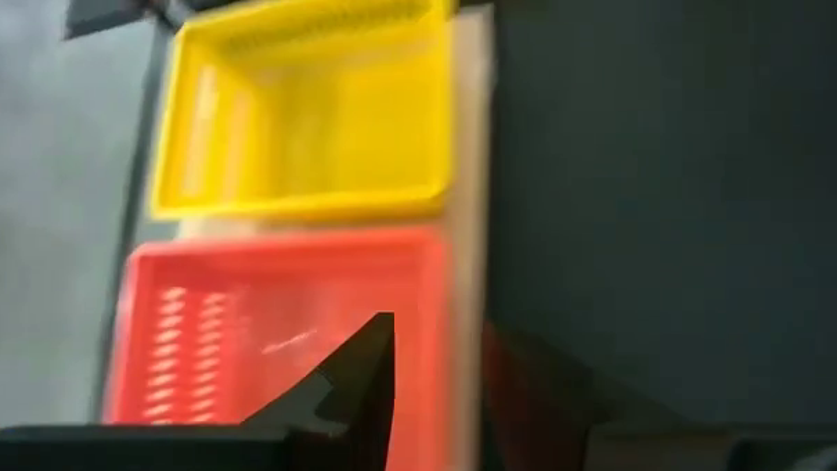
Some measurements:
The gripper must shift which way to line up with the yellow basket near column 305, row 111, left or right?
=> left
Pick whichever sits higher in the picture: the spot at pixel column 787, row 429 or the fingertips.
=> the fingertips
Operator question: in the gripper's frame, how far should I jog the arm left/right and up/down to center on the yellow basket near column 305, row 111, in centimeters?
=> 7.1 cm to the left, 4.3 cm up
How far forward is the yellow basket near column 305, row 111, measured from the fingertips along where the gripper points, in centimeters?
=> 20.9 cm
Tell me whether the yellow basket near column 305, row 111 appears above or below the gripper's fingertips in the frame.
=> above
